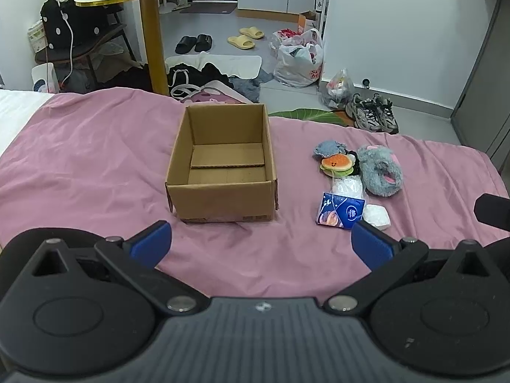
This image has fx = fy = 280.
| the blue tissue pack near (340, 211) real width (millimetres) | 51 |
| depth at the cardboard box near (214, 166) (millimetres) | 502 |
